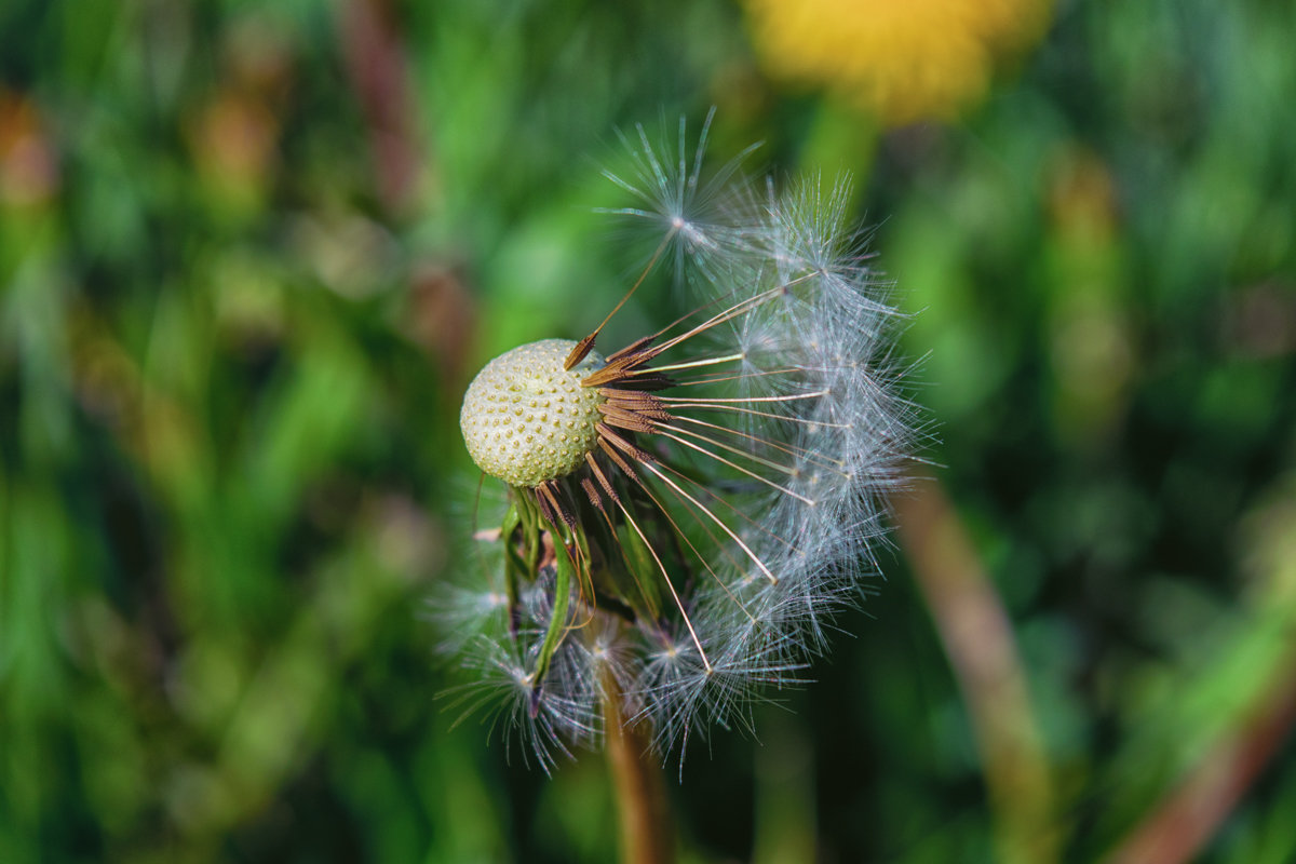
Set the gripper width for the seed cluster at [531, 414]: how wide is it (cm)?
1.0 cm
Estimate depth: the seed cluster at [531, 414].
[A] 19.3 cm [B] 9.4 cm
[B] 9.4 cm
